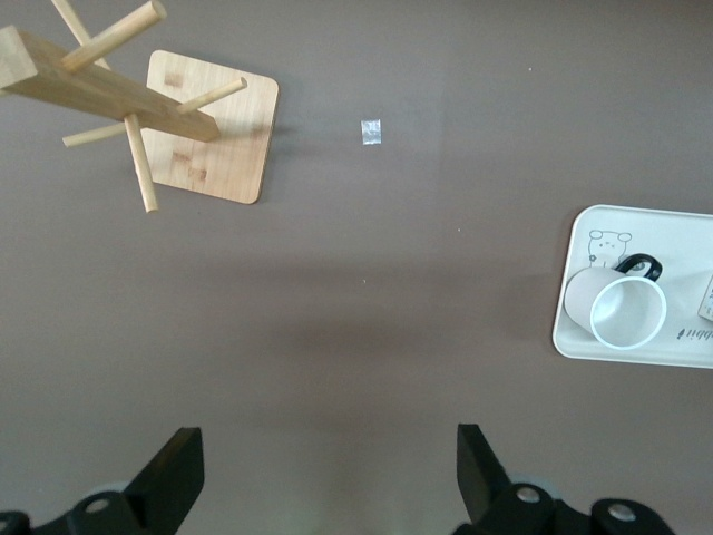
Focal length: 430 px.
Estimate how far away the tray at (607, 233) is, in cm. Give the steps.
Actual span: about 22.1 cm
Edge pixels: (631, 361), (643, 209)
Span in the image = sqrt((643 - 631)^2 + (361 - 209)^2) = 152 px
Distance = focal length * actual span / span in the image = 430 * 22.1 / 152 = 62.5 cm
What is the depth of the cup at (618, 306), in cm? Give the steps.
Actual span: about 10.9 cm
Edge pixels: (607, 268), (631, 348)
Span in the image = sqrt((631 - 607)^2 + (348 - 268)^2) = 84 px
Distance = focal length * actual span / span in the image = 430 * 10.9 / 84 = 55.8 cm
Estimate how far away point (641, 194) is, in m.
0.580
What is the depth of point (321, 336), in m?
0.615
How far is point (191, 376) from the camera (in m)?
0.625
